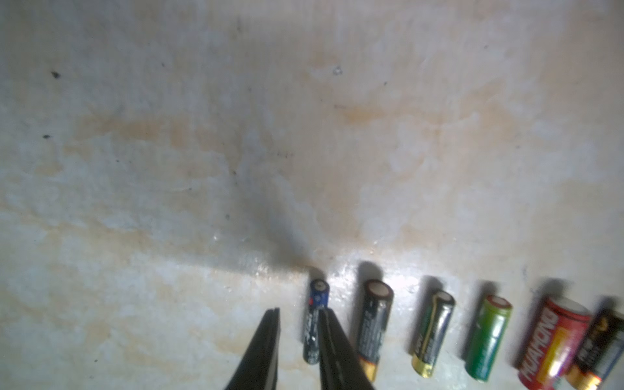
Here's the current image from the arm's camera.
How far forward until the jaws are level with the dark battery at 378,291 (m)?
0.009 m
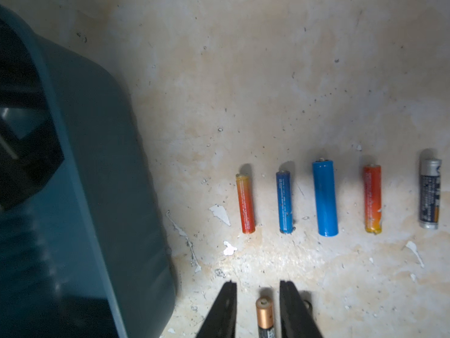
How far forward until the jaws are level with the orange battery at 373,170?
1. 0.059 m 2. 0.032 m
1
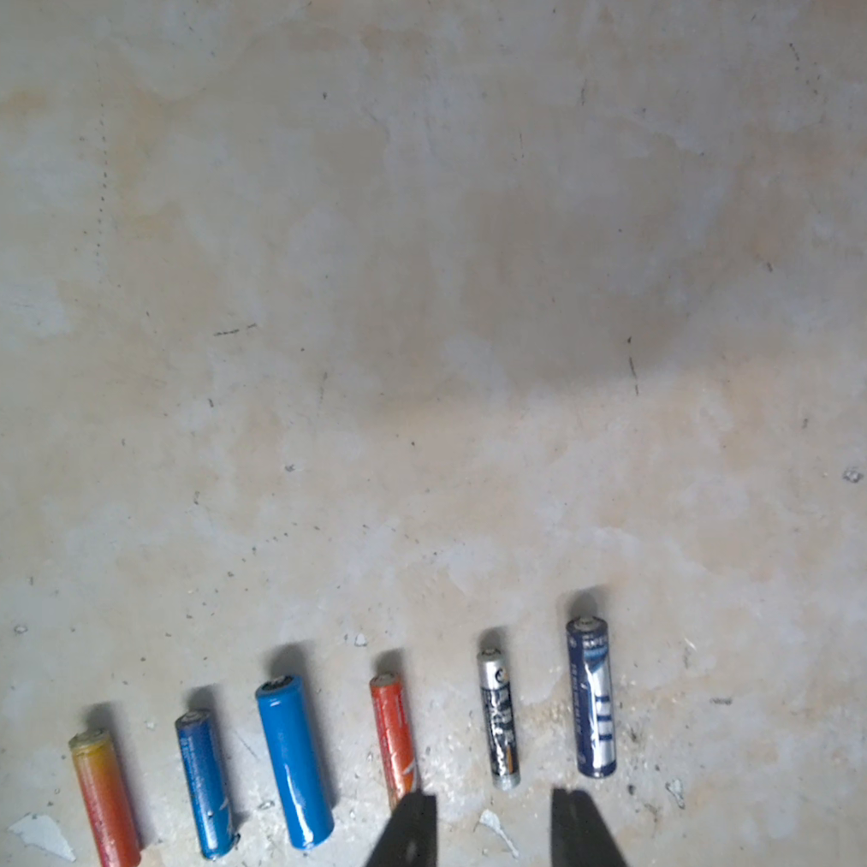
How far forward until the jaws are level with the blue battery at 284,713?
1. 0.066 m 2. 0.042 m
1
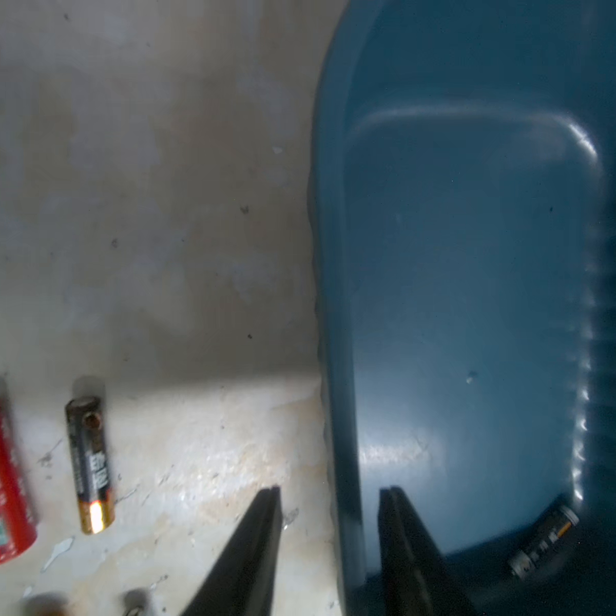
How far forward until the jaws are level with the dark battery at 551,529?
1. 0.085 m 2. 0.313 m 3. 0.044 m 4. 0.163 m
3
